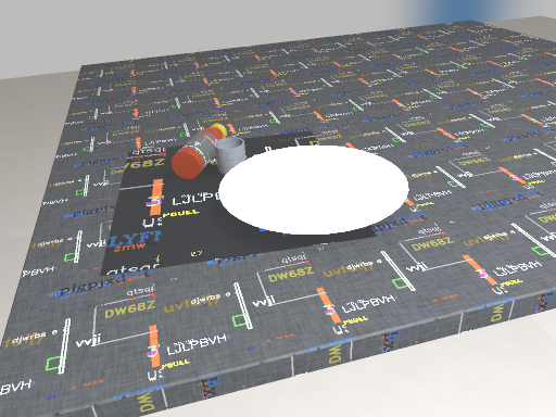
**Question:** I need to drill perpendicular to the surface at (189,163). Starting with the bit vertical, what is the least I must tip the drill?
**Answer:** 90 degrees.

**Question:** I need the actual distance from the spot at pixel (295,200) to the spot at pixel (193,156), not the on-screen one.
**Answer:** 16 cm.

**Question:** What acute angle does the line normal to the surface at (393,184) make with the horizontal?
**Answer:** 68 degrees.

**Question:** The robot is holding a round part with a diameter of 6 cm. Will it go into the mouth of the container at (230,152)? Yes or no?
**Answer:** No.

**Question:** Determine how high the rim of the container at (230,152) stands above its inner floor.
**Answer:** 4 cm.

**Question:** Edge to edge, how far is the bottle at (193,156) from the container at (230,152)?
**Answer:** 1 cm.

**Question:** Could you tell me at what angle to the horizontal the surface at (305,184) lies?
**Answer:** 0 degrees.

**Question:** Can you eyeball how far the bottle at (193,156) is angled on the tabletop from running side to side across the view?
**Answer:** 75 degrees.

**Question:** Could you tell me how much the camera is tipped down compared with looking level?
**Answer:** 30 degrees.

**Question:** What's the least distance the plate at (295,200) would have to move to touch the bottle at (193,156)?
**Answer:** 5 cm.

